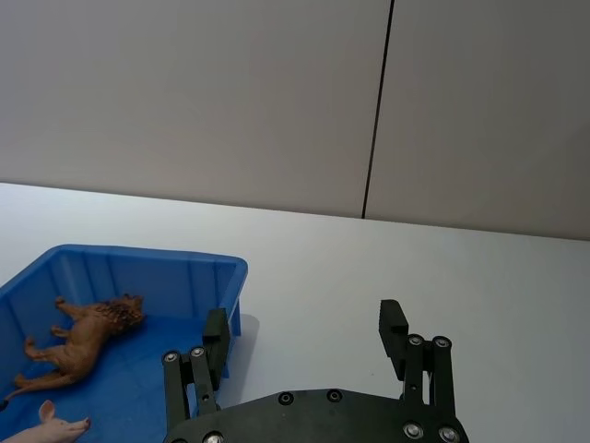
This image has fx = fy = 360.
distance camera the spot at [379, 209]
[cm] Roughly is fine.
55
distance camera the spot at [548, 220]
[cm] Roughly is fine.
51
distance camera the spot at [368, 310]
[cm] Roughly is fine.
37
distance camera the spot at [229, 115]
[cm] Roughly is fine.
52
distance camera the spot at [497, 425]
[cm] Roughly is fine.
27
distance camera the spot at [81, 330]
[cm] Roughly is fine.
29
